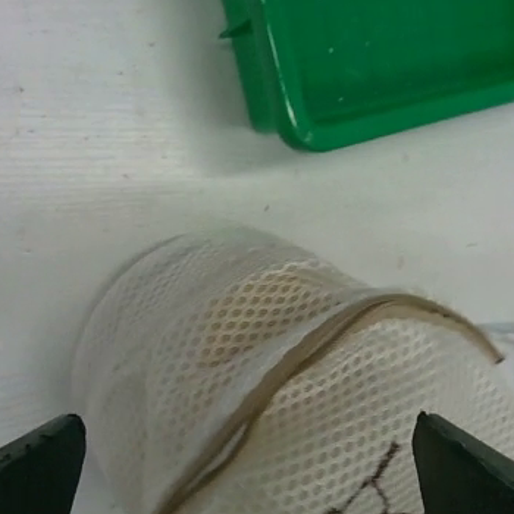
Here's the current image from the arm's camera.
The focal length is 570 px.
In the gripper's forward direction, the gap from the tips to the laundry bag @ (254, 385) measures 1.8 cm.
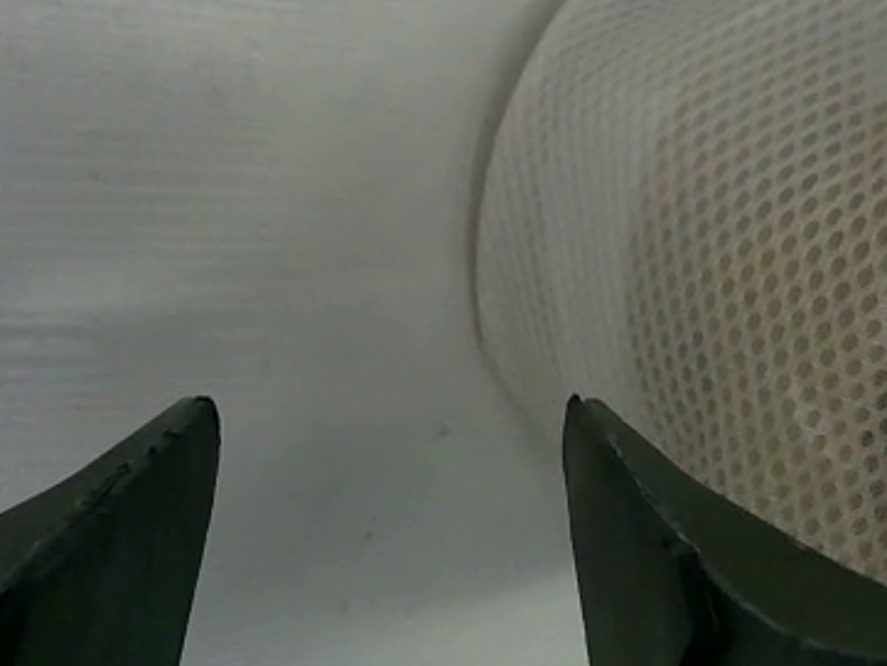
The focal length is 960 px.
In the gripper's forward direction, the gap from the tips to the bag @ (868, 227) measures 4.0 cm.
